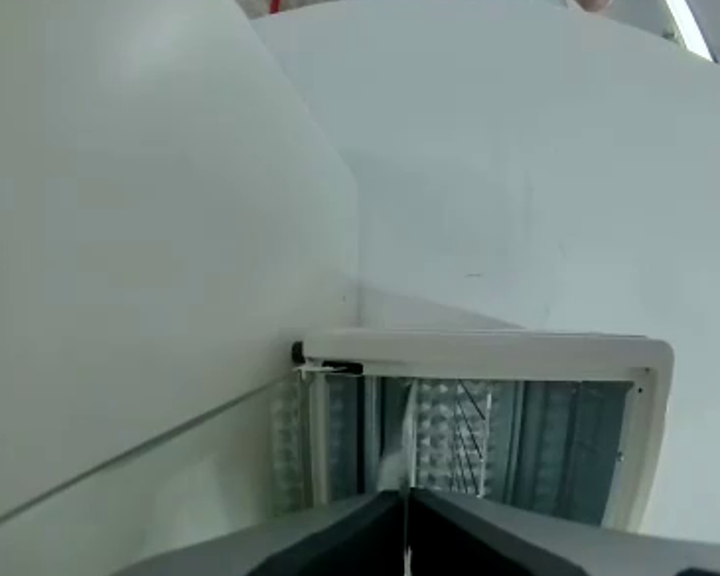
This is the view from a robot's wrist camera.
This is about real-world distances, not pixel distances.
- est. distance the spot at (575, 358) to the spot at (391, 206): 33 cm
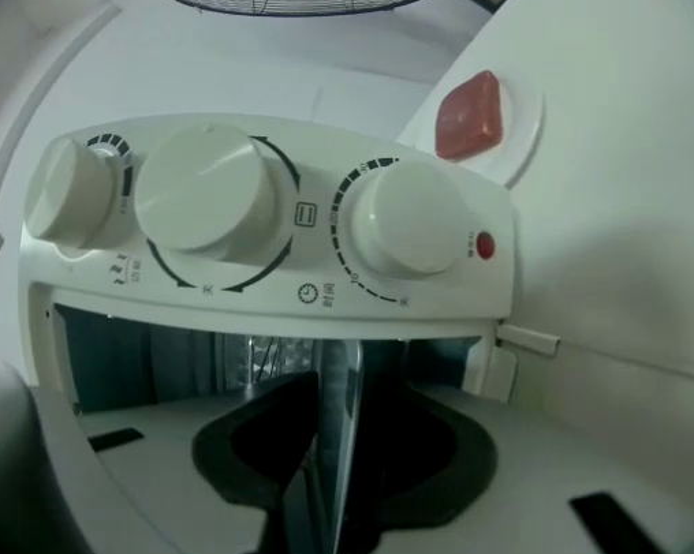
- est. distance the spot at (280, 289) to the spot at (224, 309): 2 cm
